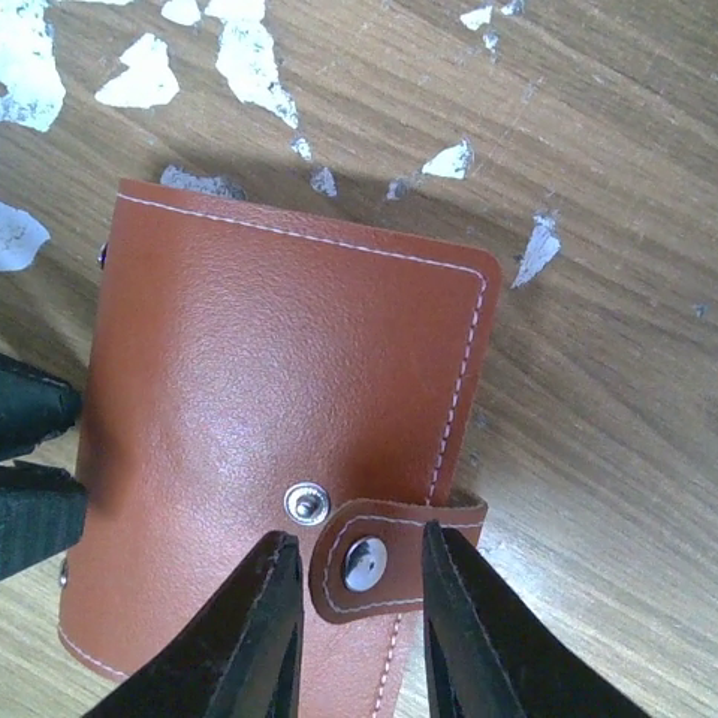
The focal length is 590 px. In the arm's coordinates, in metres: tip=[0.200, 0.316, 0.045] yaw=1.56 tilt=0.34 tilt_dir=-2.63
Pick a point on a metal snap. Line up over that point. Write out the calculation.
Metal snap: at (365, 561)
Going straight down, the gripper lands at: (369, 542)
Error right in the picture ~ -0.001 m
Error up in the picture ~ -0.004 m
Picture right, in the arm's axes = (cos(yaw), sin(yaw)) = (cos(1.56), sin(1.56)) = (0.011, 1.000)
Picture up, in the arm's axes = (-sin(yaw), cos(yaw)) = (-1.000, 0.011)
Move = error right * picture right + error up * picture up = -0.001 * (0.011, 1.000) + (-0.004) * (-1.000, 0.011) = (0.004, -0.001) m
Goal = tip + move = (0.200, 0.316) + (0.004, -0.001) = (0.204, 0.315) m
Length of the move = sqrt(0.004**2 + (-0.001)**2) = 0.004 m
Already lined up (within 0.02 m)? 0.004 < 0.02, so yes
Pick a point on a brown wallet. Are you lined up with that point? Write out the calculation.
Brown wallet: at (283, 373)
Going straight down, the gripper lands at: (369, 542)
Error right in the picture ~ -0.016 m
Error up in the picture ~ 0.029 m
Picture right, in the arm's axes = (cos(yaw), sin(yaw)) = (cos(1.56), sin(1.56)) = (0.011, 1.000)
Picture up, in the arm's axes = (-sin(yaw), cos(yaw)) = (-1.000, 0.011)
Move = error right * picture right + error up * picture up = -0.016 * (0.011, 1.000) + 0.029 * (-1.000, 0.011) = (-0.029, -0.016) m
Goal = tip + move = (0.200, 0.316) + (-0.029, -0.016) = (0.171, 0.300) m
Length of the move = sqrt((-0.029)**2 + (-0.016)**2) = 0.033 m
Lined up (within 0.02 m)? 0.033 >= 0.02, so no
